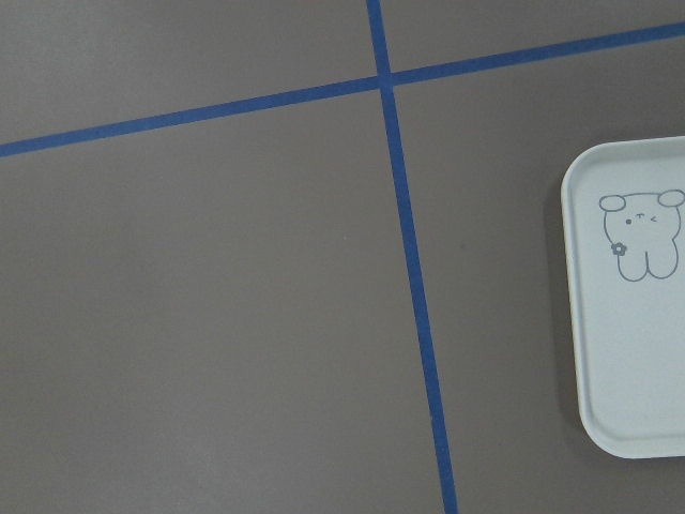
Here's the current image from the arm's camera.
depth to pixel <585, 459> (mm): 360
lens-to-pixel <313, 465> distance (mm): 376
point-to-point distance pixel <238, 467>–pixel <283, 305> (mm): 129
